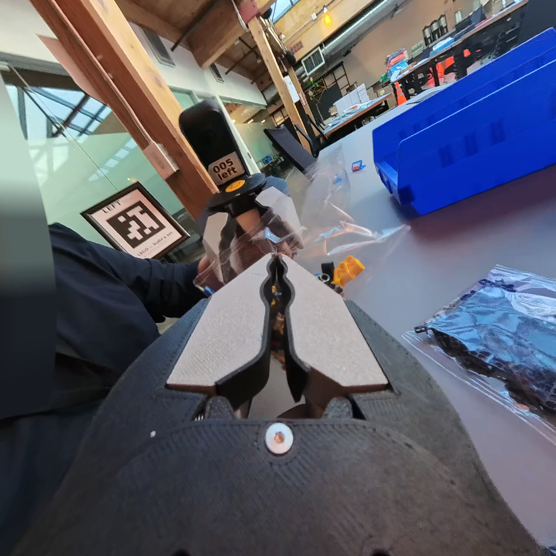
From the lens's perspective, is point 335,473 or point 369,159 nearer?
point 335,473

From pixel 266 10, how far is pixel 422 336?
619.3 centimetres

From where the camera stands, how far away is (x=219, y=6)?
13.261 feet

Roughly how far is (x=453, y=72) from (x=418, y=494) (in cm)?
608.2

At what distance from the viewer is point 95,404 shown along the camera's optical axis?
0.264 metres

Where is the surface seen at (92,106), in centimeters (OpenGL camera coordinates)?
(-192.3, 177.9, -241.9)

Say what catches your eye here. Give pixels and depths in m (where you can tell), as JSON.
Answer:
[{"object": "dark bag", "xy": [496, 331], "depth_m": 0.152}, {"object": "blue bin", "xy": [466, 144], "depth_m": 0.255}, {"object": "clear film", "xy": [252, 240]}]

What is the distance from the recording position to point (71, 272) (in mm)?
329

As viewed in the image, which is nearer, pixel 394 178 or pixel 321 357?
pixel 321 357

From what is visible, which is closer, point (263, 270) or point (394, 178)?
point (263, 270)

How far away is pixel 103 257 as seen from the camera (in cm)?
38.2

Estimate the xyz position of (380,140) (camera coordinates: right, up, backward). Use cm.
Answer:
(19.0, 25.7, -43.4)

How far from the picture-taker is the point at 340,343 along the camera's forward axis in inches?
3.02

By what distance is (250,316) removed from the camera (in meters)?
0.087

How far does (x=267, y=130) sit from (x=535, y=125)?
1060 millimetres

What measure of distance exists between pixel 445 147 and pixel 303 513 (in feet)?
1.113

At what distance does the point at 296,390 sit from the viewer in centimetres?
7.7

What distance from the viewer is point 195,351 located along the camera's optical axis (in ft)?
0.241
